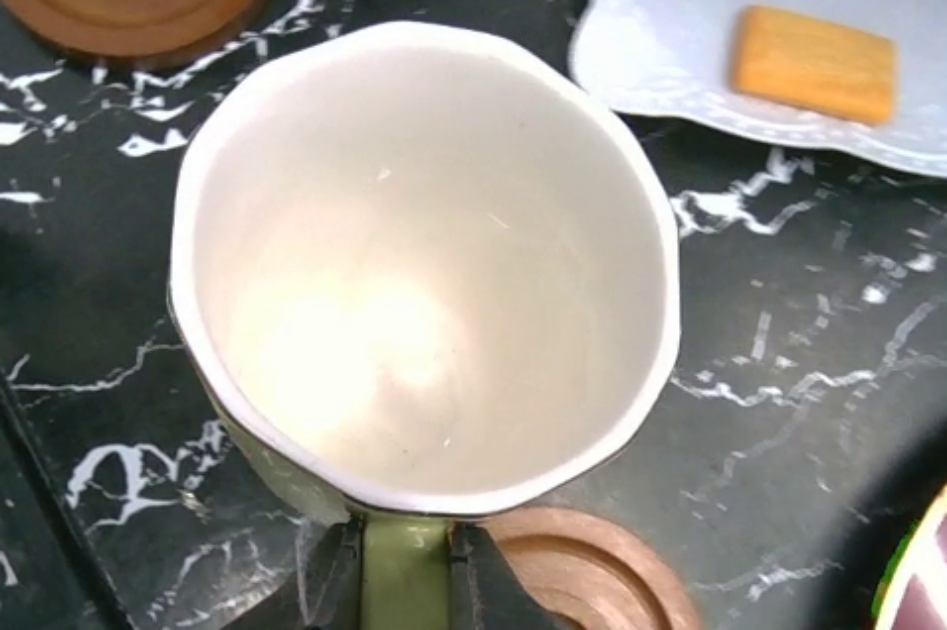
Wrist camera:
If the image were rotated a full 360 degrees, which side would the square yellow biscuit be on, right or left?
Right

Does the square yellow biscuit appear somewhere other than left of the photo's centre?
Yes

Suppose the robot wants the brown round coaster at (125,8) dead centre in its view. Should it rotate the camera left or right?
Left

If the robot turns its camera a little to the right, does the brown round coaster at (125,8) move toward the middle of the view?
No

